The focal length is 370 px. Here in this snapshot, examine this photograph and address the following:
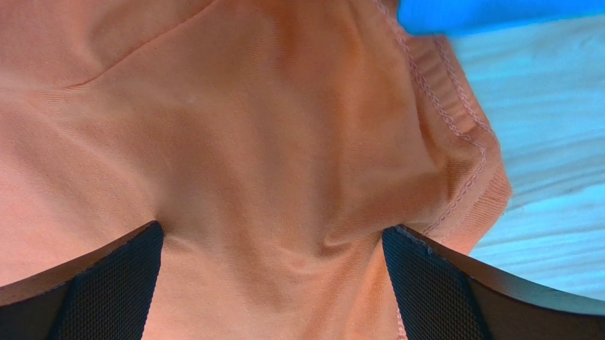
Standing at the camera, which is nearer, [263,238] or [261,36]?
[261,36]

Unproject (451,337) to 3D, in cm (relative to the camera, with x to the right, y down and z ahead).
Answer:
(3.7, 4.2, 9.3)

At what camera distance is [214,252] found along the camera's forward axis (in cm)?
15.0

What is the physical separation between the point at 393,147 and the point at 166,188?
0.083 meters

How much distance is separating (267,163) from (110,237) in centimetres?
7.3

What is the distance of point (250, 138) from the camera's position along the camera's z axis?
0.423 ft

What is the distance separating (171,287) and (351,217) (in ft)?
0.286

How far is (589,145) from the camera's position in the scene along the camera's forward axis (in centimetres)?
13.7

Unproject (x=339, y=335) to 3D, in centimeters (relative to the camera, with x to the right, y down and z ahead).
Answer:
(1.7, 7.7, 17.0)

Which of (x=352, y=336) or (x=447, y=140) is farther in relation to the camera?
(x=352, y=336)

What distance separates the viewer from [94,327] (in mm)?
88

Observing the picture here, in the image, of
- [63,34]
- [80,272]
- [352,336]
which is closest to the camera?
[80,272]

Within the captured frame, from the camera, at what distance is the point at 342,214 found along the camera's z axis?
5.64 inches

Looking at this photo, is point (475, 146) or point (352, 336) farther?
point (352, 336)

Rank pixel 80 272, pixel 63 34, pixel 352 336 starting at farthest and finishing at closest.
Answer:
pixel 352 336 > pixel 63 34 > pixel 80 272

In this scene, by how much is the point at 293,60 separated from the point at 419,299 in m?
0.083

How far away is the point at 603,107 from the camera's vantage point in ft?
0.425

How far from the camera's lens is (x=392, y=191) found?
13.8 cm

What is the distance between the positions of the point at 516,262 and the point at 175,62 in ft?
0.534

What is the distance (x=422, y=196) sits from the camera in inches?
5.42

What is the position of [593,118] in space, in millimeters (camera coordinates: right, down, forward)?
(98, -17, 132)

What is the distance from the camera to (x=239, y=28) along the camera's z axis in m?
0.112

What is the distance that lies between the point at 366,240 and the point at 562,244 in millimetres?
86
